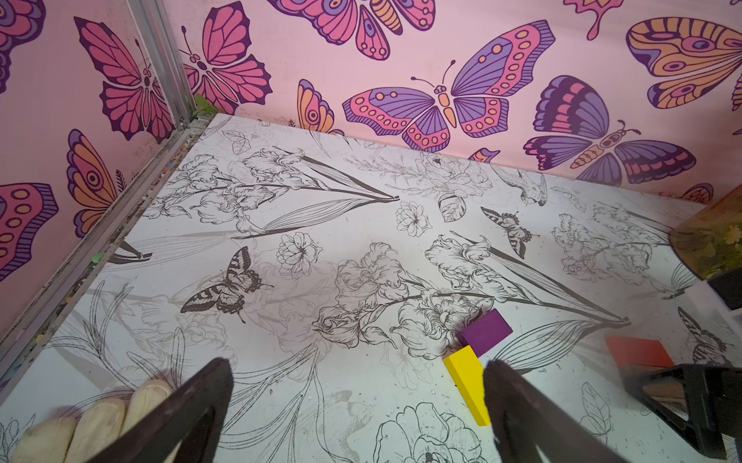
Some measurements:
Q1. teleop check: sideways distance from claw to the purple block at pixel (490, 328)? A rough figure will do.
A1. Right: 6in

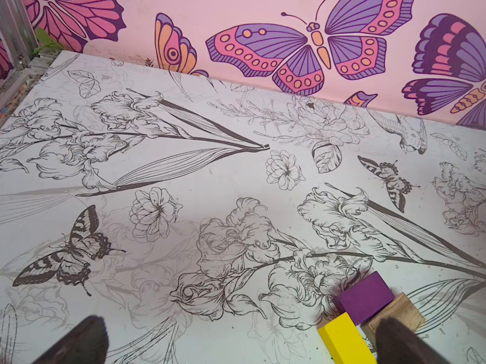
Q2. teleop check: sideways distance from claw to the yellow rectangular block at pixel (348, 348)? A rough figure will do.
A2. Right: 4in

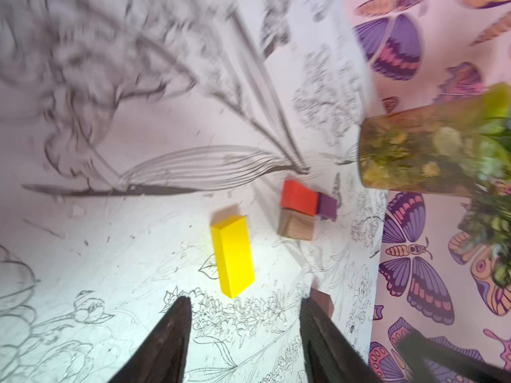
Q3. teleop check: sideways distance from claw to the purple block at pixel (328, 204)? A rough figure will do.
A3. Right: 5in

